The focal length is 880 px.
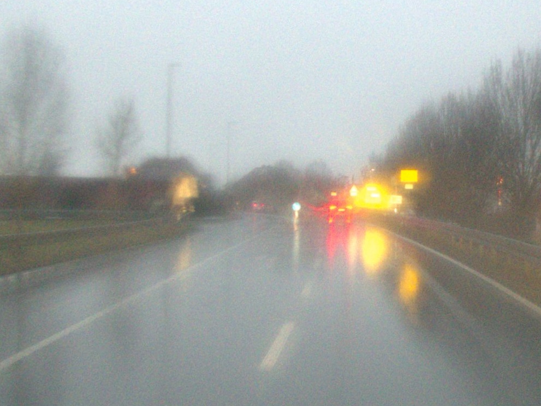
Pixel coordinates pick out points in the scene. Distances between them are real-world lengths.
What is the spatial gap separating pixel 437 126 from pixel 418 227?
6.54m

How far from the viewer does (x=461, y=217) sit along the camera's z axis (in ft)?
145

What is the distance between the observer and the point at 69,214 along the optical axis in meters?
58.3

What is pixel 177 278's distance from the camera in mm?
72186

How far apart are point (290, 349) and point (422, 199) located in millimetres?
39484

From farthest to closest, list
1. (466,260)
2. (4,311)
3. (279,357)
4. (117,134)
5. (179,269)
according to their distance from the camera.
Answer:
(179,269), (117,134), (4,311), (466,260), (279,357)

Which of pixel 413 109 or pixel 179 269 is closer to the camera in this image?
pixel 413 109

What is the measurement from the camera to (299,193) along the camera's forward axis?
69.7 metres

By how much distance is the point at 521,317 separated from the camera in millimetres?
12995

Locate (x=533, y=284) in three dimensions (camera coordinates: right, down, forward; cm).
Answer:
(468, 140, 1539)

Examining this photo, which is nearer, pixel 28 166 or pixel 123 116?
pixel 28 166

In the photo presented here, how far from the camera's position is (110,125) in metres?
46.8

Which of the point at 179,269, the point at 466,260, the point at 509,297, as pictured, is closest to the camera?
the point at 509,297

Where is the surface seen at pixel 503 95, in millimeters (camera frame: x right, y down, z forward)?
(8597, -3776, 31906)

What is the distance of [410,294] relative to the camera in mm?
47835

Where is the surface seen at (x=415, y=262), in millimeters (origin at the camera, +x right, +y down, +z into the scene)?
(7953, 3082, 47938)

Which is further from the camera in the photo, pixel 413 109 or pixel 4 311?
pixel 413 109

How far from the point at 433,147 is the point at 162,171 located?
30.0 metres

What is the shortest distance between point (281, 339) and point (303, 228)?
196 feet

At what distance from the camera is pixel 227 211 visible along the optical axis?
257 ft

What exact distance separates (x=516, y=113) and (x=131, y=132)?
22443 millimetres

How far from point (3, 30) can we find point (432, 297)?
86.6 ft

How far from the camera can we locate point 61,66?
3184 centimetres
